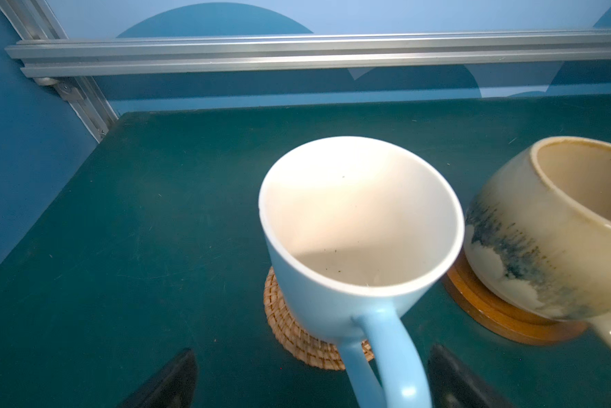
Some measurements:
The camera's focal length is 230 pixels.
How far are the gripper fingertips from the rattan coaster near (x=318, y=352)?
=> Around 6.9 cm
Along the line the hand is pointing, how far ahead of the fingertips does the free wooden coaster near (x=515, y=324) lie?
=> Around 5.1 cm
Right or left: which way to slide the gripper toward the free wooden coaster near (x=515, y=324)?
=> Right
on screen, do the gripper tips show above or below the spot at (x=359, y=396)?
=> Above
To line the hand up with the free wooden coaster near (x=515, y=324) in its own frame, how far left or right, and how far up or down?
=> Right 14.4 cm and down 4.4 cm
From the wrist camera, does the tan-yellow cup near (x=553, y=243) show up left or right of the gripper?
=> Right
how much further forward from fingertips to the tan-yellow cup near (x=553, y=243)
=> Around 3.6 cm
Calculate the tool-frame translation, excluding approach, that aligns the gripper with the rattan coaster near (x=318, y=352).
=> Right 0.7 cm and down 5.5 cm
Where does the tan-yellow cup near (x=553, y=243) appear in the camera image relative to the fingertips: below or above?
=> Above
